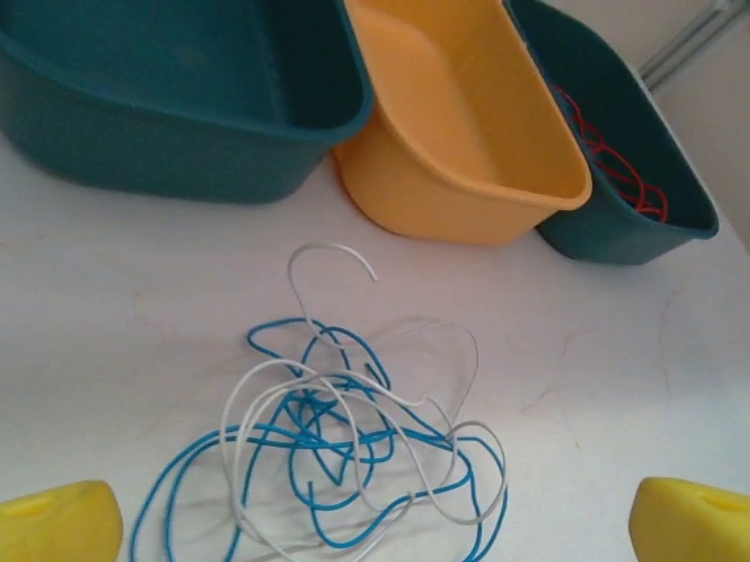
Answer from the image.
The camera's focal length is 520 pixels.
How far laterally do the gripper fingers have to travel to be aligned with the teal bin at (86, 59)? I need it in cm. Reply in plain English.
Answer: Measured sideways from the fingers, the position of the teal bin at (86, 59) is 14.0 centimeters left.
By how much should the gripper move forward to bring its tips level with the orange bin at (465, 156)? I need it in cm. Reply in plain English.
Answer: In the gripper's forward direction, the gap from the tips to the orange bin at (465, 156) measures 32.7 centimeters.
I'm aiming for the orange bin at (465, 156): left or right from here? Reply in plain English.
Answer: Compared with the jaws, the orange bin at (465, 156) is off to the right.
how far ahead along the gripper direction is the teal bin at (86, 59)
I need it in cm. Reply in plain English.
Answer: The gripper's remaining advance to be level with the teal bin at (86, 59) is 20.9 centimeters.
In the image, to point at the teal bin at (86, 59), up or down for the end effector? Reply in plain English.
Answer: In the camera picture, the jaws need to travel toward the teal bin at (86, 59) by going up.
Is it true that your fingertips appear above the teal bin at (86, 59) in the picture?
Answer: No.
